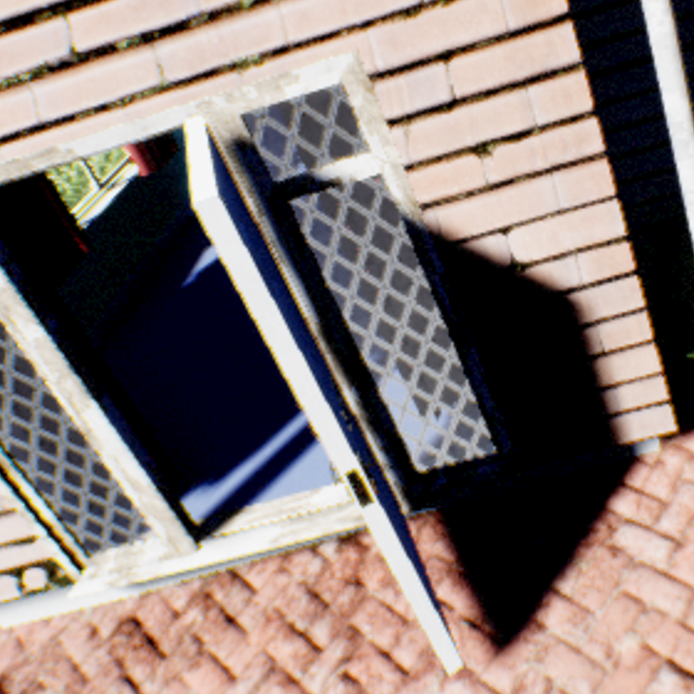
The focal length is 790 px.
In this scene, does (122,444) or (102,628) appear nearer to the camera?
(122,444)

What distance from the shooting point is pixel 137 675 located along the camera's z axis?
15.0 ft

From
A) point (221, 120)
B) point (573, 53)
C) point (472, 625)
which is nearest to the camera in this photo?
point (573, 53)

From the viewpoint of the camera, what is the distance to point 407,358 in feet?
13.7

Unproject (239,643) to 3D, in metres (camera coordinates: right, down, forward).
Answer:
(-0.48, 1.44, 4.39)

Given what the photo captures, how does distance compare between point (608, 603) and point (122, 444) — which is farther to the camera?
point (122, 444)

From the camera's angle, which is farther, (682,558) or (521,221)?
(682,558)

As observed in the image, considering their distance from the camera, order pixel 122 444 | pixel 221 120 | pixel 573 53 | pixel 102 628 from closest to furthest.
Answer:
pixel 573 53
pixel 221 120
pixel 122 444
pixel 102 628

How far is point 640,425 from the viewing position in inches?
151

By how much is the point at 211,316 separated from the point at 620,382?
412 cm

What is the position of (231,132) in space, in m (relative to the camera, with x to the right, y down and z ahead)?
(-0.43, -0.87, 3.21)

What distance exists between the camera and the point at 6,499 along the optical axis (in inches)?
181

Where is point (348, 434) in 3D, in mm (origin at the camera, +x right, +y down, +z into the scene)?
(32, 294, 2941)

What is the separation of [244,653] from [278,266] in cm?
203

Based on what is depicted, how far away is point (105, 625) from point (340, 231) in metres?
2.66

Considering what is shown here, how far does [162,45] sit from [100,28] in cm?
22

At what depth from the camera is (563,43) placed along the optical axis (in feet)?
9.20

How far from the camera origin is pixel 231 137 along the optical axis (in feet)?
10.6

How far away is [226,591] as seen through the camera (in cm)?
474

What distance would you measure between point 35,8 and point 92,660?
3372mm

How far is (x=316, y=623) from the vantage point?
424cm

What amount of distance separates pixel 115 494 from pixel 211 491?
0.52m

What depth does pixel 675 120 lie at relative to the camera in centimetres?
293
